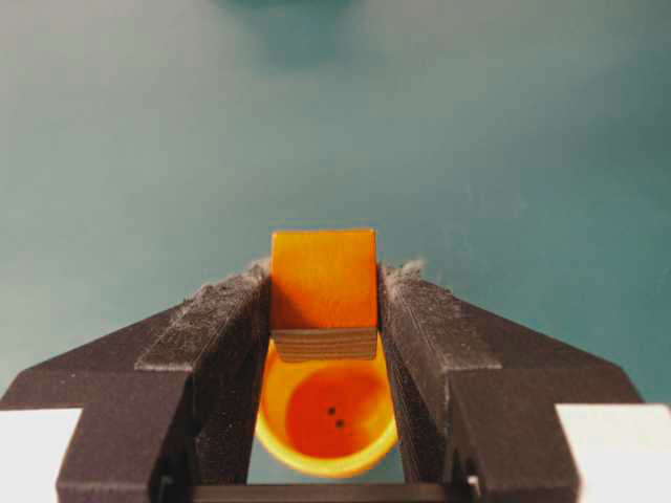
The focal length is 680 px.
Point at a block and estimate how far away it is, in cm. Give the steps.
Position in the image: (322, 269)
Edge pixels: (272, 296), (376, 293)
Size in pixels = sqrt((376 - 272)^2 + (296 - 293)^2) = 104 px
Real size ≈ 2.4 cm
Depth = focal length * real size / size in pixels = 680 * 2.4 / 104 = 15.7 cm
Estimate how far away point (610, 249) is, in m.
0.325
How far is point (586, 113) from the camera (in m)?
0.358
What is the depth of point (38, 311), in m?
0.333
